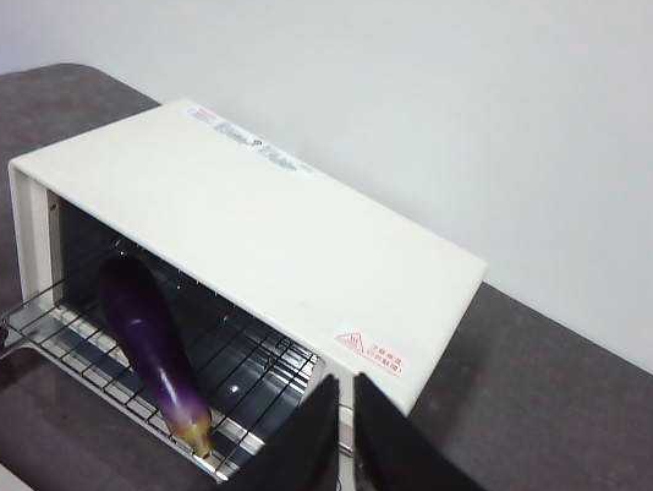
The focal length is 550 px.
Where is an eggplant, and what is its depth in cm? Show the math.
Pixel: (152, 338)
Endpoints: (110, 259), (208, 455)
Size in the image = √((208 − 110)² + (455 − 259)²) = 219 px
Physical size ≈ 19.0 cm
Distance = focal length × physical size / size in the image = 550 × 19.0 / 219 = 47.7 cm
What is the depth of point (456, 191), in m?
0.791
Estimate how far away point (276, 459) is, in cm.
8.2
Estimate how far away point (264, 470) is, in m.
0.080
